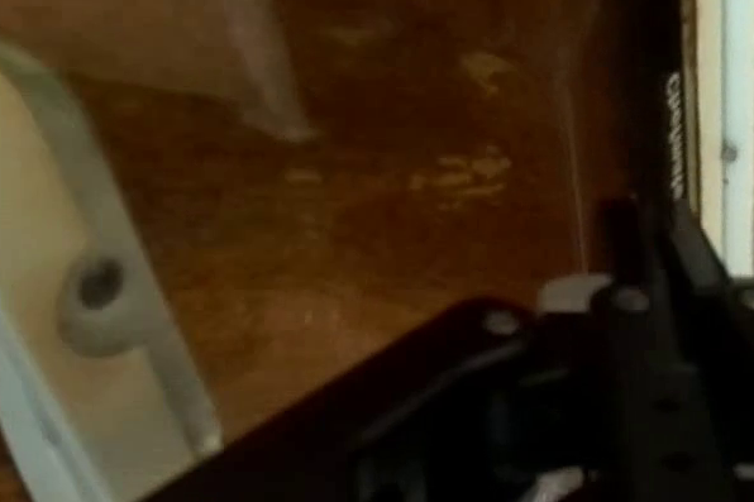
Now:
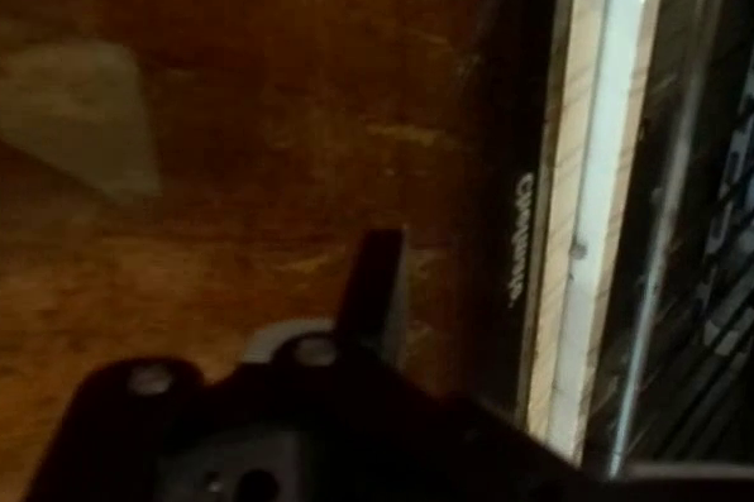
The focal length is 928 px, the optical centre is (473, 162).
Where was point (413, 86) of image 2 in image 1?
moved
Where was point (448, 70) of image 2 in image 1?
moved
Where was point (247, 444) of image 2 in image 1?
on the gripper
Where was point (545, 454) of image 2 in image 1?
on the gripper
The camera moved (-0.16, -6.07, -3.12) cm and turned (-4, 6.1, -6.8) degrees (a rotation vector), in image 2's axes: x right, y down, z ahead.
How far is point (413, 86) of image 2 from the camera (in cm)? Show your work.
Same point in image 1: it moved, so can't triangulate
Depth by eye ≈ 20.4 cm
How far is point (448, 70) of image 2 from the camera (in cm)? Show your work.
Same point in image 1: it moved, so can't triangulate
Depth by eye ≈ 21.3 cm
